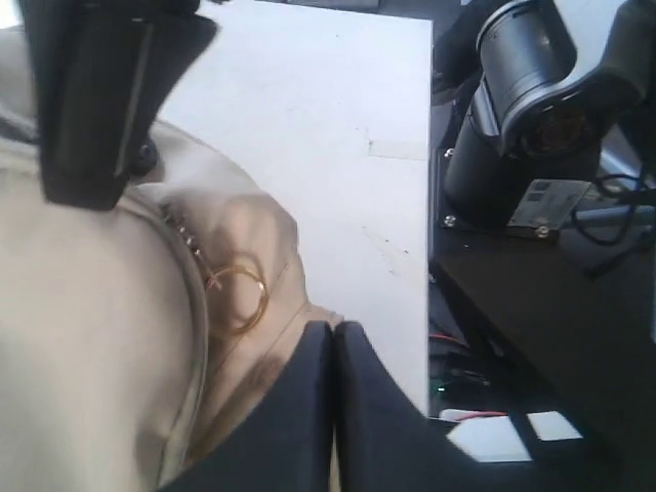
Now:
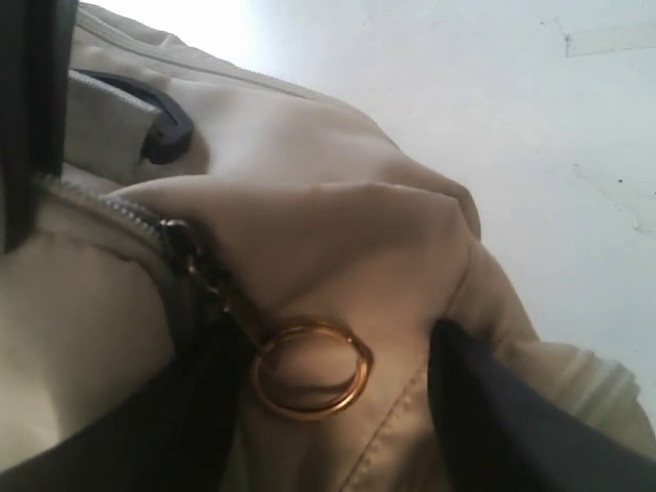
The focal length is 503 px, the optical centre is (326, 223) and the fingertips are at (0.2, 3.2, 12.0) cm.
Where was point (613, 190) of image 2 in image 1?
[382, 245]
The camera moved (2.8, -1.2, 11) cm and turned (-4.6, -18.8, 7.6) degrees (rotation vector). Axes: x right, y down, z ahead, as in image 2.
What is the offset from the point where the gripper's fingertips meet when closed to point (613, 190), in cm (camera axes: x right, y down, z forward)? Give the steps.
In image 1: (382, 245)
Lens distortion: too large to triangulate
Depth ≈ 24.6 cm
Right of the camera = (x − centre x) × depth ÷ focal length = (613 − 326) × 24.6 ÷ 503 = 14.0 cm
Down from the camera = (y − centre y) × depth ÷ focal length = (190 − 223) × 24.6 ÷ 503 = -1.6 cm
Offset = (right, down, depth) − fingertips = (14.0, -1.6, 24.6) − (0.2, 3.2, 12.0) = (13.8, -4.8, 12.6) cm
Would the fingertips close on that exact spot? no
